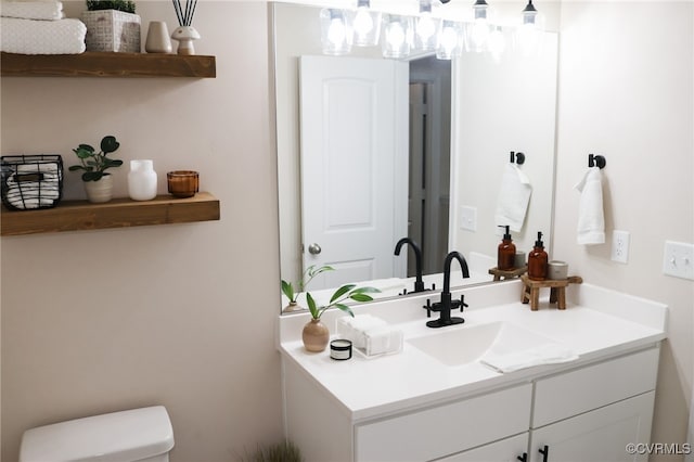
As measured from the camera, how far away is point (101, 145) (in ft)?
5.28

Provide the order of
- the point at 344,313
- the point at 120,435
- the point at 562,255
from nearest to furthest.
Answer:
the point at 120,435 < the point at 344,313 < the point at 562,255

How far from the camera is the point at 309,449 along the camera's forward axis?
6.08 ft

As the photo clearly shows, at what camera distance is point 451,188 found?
7.43 feet

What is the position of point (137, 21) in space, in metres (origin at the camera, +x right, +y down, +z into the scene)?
(-0.56, -0.56, 1.58)

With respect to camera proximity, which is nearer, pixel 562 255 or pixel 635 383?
pixel 635 383

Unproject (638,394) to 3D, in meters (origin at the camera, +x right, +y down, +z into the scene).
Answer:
(1.03, 0.58, 2.09)

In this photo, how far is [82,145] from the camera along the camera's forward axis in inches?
62.2

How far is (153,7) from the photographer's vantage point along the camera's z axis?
65.7 inches

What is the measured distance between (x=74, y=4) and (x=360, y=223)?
1077mm

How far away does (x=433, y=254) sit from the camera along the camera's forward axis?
2.22m

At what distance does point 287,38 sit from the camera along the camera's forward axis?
73.0 inches

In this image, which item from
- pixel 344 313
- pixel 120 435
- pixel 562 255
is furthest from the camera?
pixel 562 255

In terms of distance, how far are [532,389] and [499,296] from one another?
0.61 m

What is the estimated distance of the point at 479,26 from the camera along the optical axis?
216cm

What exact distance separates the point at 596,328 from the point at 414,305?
0.66 metres

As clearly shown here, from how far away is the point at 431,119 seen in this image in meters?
2.14

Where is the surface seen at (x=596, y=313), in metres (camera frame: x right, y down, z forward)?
(0.97, 0.32, 2.30)

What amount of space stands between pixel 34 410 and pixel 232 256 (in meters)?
0.71

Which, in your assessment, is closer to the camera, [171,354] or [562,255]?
[171,354]

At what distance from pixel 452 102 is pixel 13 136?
1445 millimetres

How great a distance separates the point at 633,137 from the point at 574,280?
0.60 meters

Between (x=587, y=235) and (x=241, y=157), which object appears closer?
(x=241, y=157)
